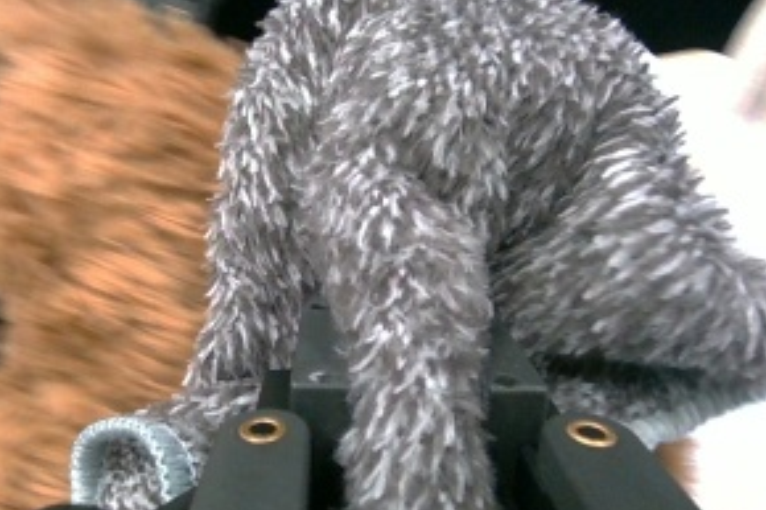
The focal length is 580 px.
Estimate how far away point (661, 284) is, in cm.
8.4
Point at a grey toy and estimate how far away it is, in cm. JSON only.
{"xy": [460, 183], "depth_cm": 8.3}
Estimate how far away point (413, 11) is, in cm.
9.0
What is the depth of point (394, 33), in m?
0.090
